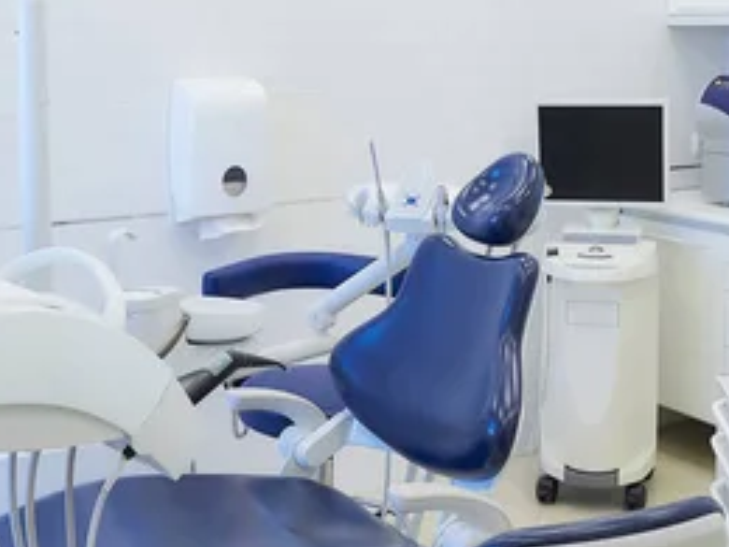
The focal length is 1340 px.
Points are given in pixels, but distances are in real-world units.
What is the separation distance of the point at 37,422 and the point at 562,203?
3667mm

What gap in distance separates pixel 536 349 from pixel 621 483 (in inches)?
26.9

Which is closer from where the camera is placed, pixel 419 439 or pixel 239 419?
pixel 419 439

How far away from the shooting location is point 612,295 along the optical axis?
14.0ft

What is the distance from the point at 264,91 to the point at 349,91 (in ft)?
1.11

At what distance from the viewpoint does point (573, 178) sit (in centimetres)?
465

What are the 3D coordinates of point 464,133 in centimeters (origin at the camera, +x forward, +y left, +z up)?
(460, -34, 48)

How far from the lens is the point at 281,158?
4222mm

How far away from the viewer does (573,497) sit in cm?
445

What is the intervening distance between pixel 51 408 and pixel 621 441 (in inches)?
132

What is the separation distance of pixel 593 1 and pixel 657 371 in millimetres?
1353

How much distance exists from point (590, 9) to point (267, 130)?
4.76 ft

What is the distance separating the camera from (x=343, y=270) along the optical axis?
135 inches

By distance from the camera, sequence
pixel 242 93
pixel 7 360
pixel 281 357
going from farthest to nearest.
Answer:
pixel 242 93 → pixel 281 357 → pixel 7 360

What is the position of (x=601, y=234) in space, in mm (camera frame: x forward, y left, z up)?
(4514, -800, 134)

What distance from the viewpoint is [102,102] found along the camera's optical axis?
12.7 feet

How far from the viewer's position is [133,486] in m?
2.66

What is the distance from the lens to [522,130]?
474cm

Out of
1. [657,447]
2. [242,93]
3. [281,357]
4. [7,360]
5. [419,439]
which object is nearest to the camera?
[7,360]

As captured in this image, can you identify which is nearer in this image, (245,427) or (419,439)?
(419,439)

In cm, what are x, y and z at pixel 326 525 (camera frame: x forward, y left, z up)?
(246, 7, -46)

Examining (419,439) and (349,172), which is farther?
(349,172)

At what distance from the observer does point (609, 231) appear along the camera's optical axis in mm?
4533
